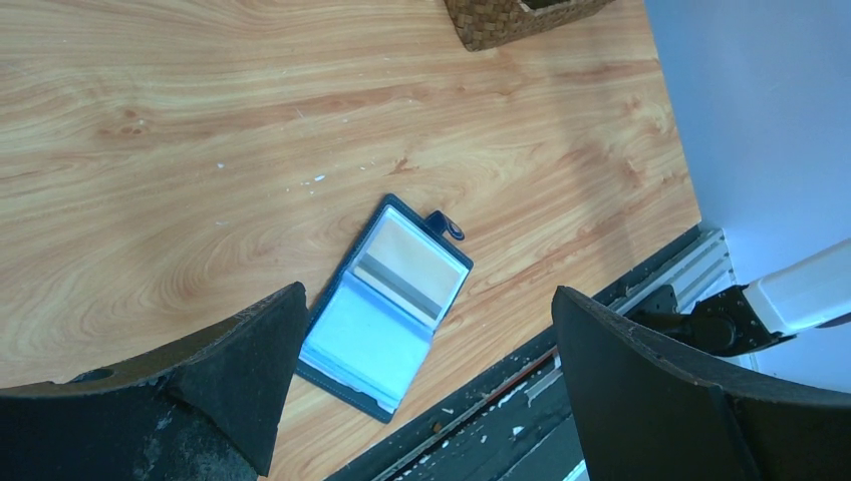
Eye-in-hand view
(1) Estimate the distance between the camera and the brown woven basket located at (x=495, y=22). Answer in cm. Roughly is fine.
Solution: The brown woven basket located at (x=495, y=22) has a depth from the camera of 39 cm.
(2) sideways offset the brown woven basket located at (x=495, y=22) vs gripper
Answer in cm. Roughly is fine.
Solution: Relative to the jaws, the side-to-side position of the brown woven basket located at (x=495, y=22) is 6 cm right.
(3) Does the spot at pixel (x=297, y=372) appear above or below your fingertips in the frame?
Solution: The spot at pixel (x=297, y=372) appears below the fingertips in the frame.
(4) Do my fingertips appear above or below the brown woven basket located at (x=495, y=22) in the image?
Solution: The fingertips appear below the brown woven basket located at (x=495, y=22) in the image.
